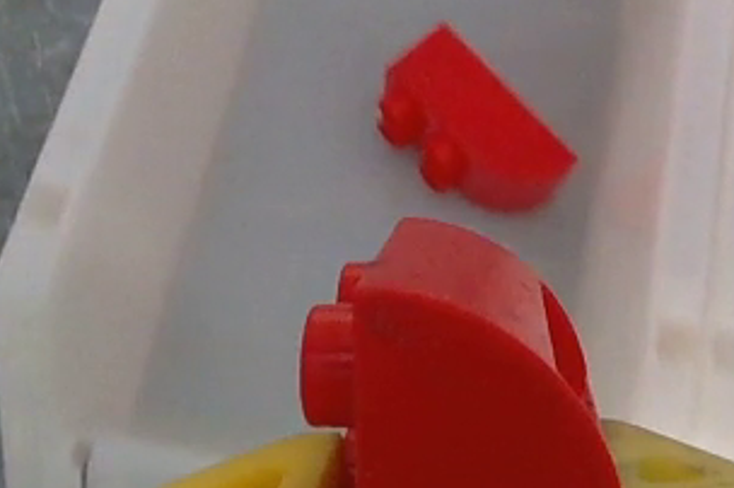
(1) left or right: which way must the small red lego at <488, 150> shift to be centred horizontally in the frame?
Solution: left
(2) Is the small red lego at <488, 150> less than 4.7cm wide? Yes or no?
Solution: yes
